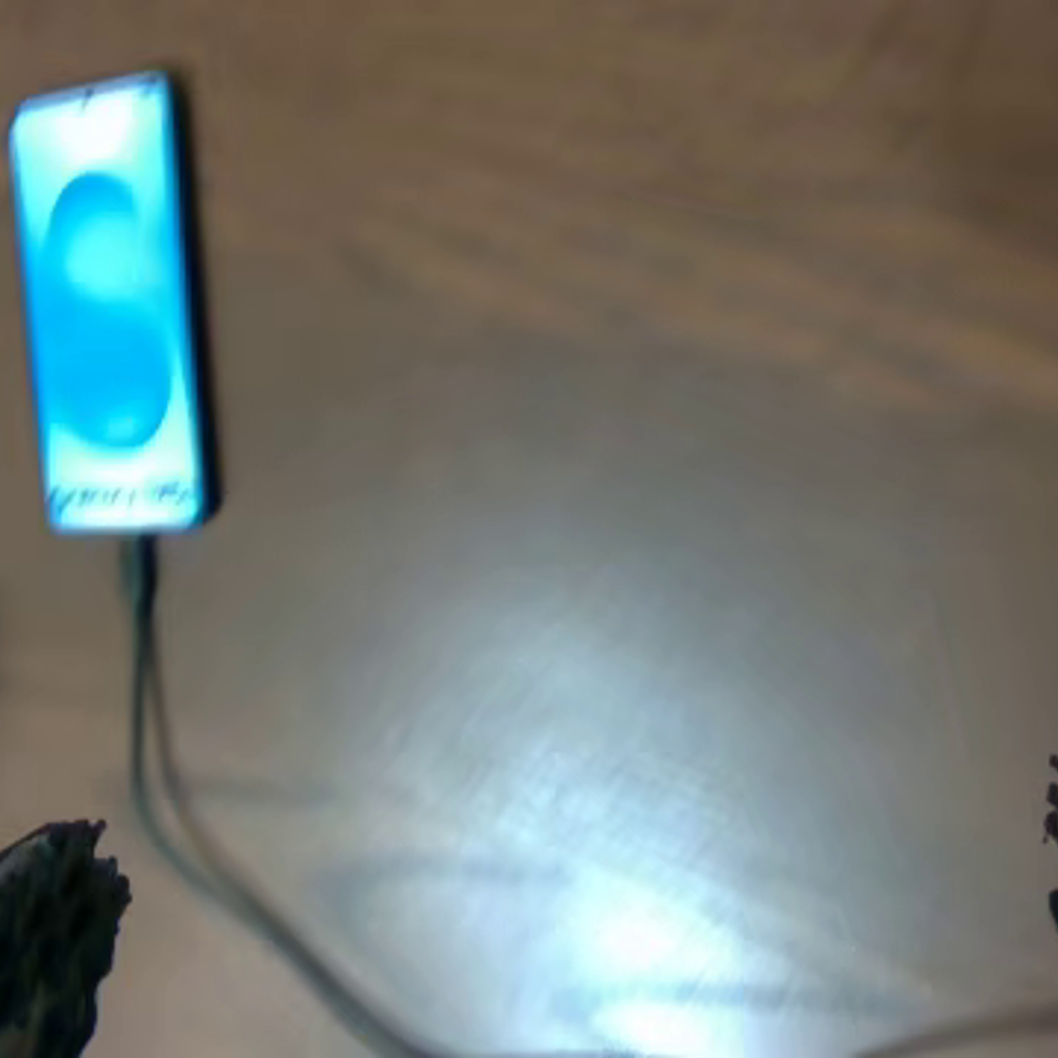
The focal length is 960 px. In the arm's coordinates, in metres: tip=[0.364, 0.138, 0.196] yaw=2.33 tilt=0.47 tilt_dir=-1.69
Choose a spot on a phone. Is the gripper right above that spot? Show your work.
Phone: pixel (121, 412)
Spot straight below the gripper: (757, 594)
Error right in the picture ≈ -0.227 m
Error up in the picture ≈ 0.056 m
Picture right, in the arm's axes = (cos(yaw), sin(yaw)) = (cos(2.33), sin(2.33)) = (-0.688, 0.725)
Picture up, in the arm's axes = (-sin(yaw), cos(yaw)) = (-0.725, -0.688)
Move = error right · picture right + error up · picture up = -0.227 · (-0.688, 0.725) + 0.056 · (-0.725, -0.688) = (0.116, -0.203) m
Goal = tip + move = (0.364, 0.138) + (0.116, -0.203) = (0.480, -0.065) m
Distance to move = √(0.116² + (-0.203)²) = 0.234 m
Lined up (within 0.02 m)? 0.234 ≥ 0.02, so no
